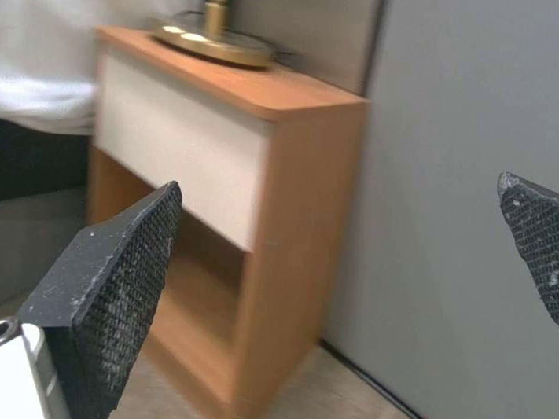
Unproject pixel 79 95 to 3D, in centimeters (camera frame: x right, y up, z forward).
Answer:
(-38.5, 16.7, 75.2)

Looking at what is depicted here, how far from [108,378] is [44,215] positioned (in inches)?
35.13

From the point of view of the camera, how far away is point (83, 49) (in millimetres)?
734

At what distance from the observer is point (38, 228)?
2.790 ft

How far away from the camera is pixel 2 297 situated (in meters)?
0.84

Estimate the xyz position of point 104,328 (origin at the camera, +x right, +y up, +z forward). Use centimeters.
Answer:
(-3.7, -1.9, 8.4)

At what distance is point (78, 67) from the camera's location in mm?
740

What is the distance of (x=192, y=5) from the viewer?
0.90 metres

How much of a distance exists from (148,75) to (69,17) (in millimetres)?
176

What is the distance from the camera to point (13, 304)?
85.3cm

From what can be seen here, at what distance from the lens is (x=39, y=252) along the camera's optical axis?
2.852 ft

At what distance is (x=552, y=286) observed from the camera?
9.2 cm

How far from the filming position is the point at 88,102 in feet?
2.51

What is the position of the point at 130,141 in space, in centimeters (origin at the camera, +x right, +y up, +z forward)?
(-27.5, 9.7, 72.4)
